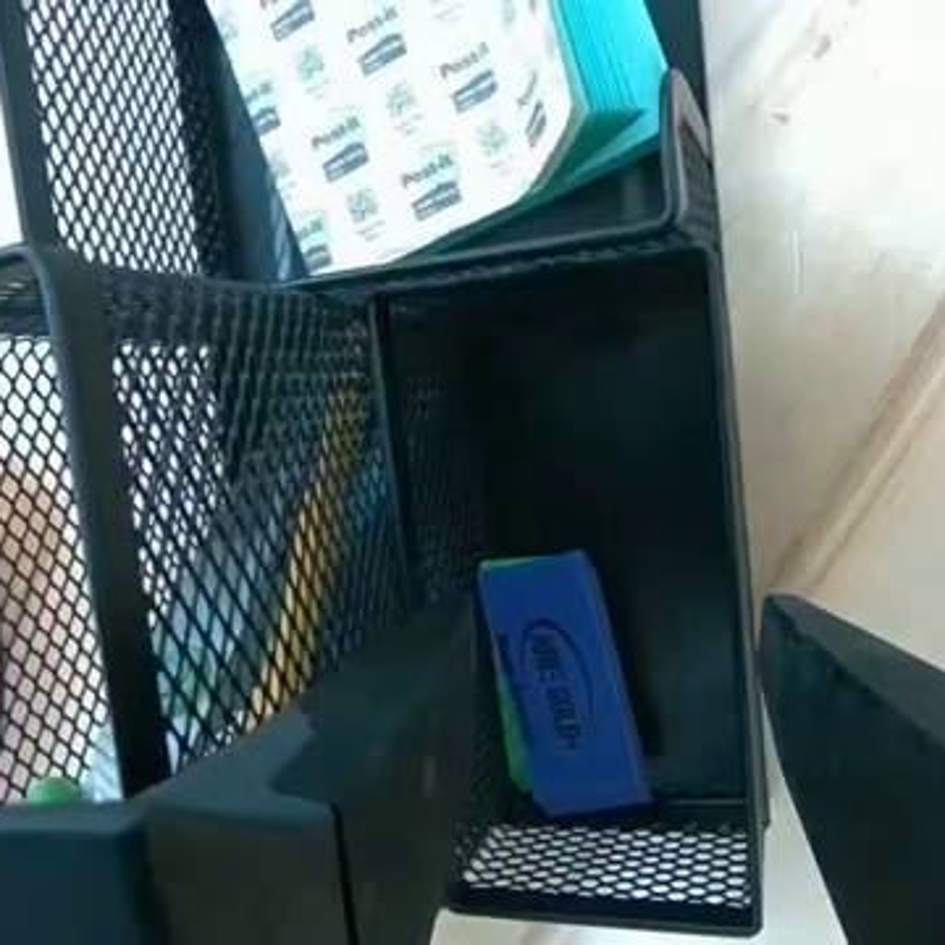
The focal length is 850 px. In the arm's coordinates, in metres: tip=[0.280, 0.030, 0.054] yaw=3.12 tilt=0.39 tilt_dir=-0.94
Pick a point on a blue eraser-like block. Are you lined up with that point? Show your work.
Blue eraser-like block: pixel (565, 686)
Where the gripper would land: (662, 570)
Offset right in the image: about -0.017 m
Offset up in the image: about -0.020 m
Image right, in the arm's axes = (cos(yaw), sin(yaw)) = (cos(3.12), sin(3.12)) = (-1.000, 0.022)
Image up, in the arm's axes = (-sin(yaw), cos(yaw)) = (-0.022, -1.000)
Move = offset right * image right + offset up * image up = -0.017 * (-1.000, 0.022) + (-0.020) * (-0.022, -1.000) = (0.017, 0.020) m
Target = tip + move = (0.280, 0.030) + (0.017, 0.020) = (0.297, 0.050) m
Distance to move = sqrt(0.017^2 + 0.020^2) = 0.026 m
Lined up (within 0.02 m)? 0.026 >= 0.02, so no
